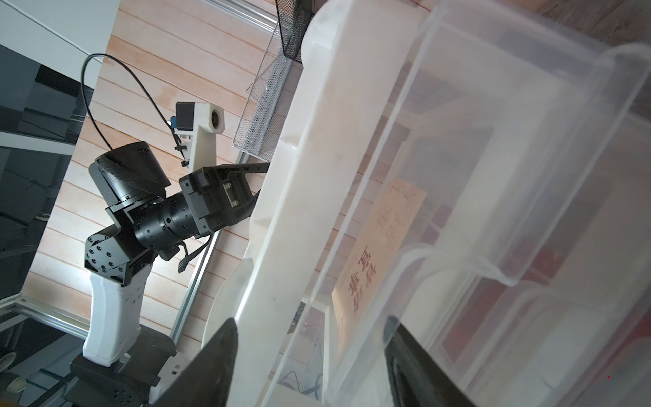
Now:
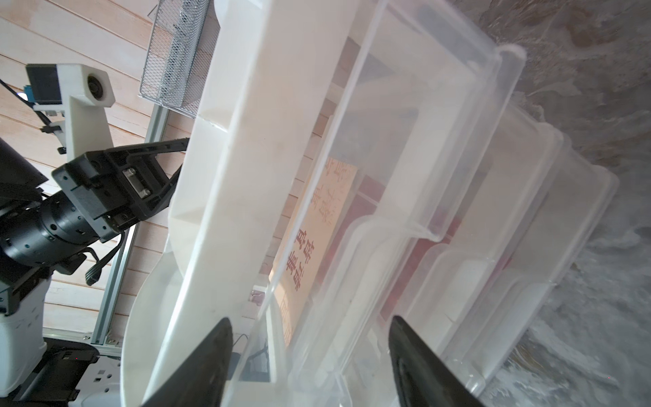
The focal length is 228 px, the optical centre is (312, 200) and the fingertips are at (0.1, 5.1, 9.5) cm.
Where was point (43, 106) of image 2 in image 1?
[179, 131]
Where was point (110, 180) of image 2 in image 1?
[213, 190]
